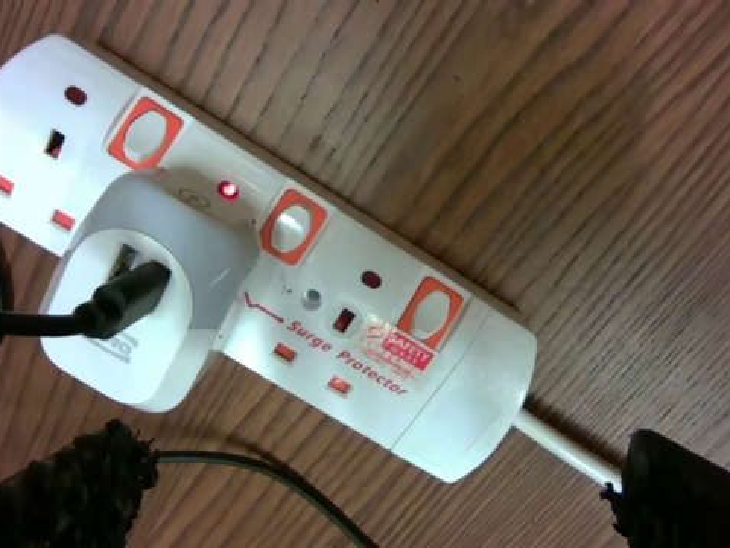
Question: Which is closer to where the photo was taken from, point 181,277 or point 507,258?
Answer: Point 181,277

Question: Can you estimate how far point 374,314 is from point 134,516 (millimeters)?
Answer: 91 millimeters

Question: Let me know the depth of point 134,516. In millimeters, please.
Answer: 95 millimeters

